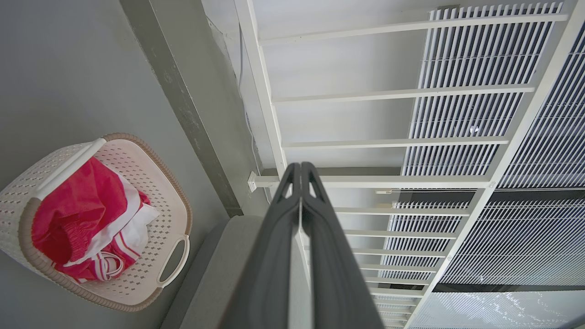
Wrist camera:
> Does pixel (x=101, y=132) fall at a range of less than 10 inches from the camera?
No
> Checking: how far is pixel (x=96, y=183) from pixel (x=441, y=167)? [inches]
I get 43.2 inches.
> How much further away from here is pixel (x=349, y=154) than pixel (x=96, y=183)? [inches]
Roughly 31.0 inches.
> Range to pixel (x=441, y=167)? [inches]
I'd estimate 35.9 inches.
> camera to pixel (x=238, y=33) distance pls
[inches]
34.1 inches, roughly.
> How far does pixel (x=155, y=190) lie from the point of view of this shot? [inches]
Its depth is about 19.1 inches.
